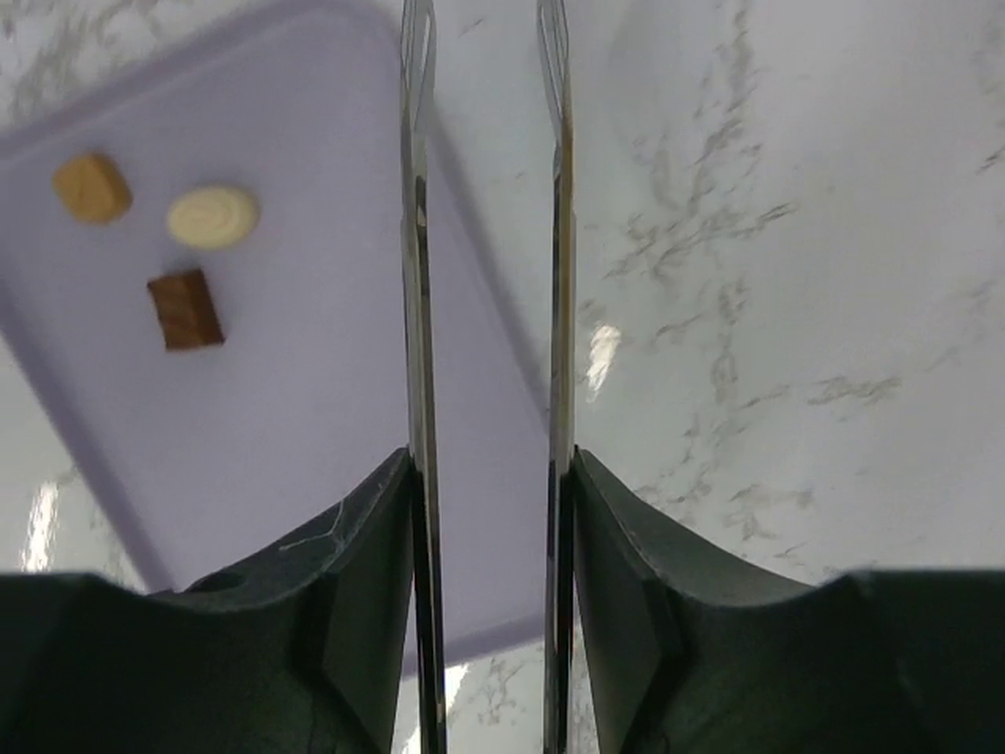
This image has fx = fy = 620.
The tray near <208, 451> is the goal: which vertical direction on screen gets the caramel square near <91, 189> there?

down

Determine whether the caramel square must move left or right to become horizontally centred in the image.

right

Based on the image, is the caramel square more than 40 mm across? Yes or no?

no

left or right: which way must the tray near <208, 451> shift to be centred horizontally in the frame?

right

